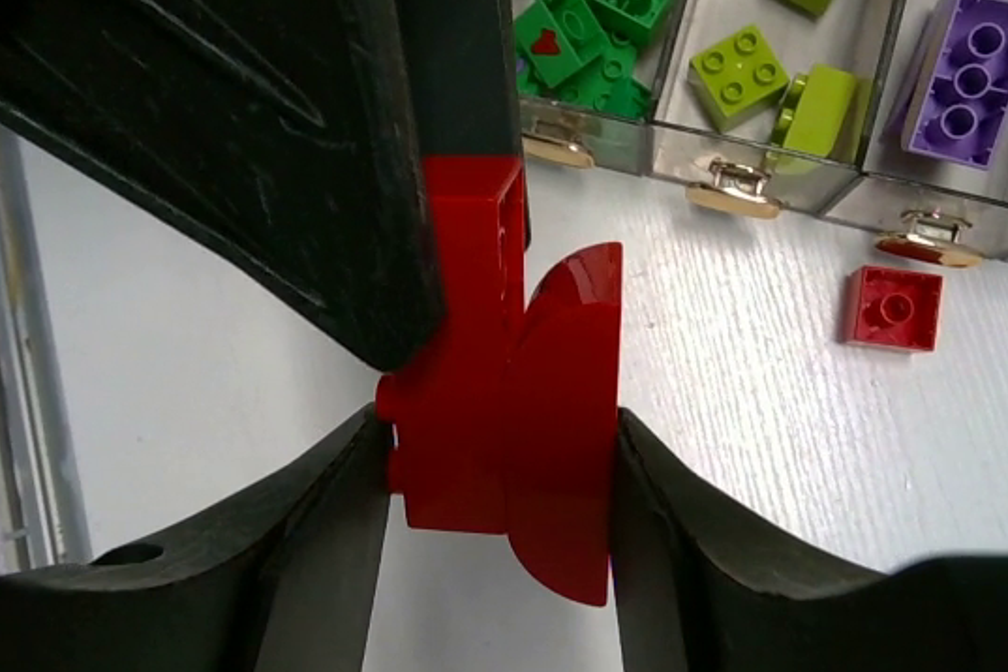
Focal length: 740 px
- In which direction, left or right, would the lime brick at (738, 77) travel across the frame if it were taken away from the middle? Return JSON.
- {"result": "right"}
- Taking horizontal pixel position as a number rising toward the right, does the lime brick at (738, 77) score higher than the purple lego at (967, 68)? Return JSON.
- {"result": "no"}
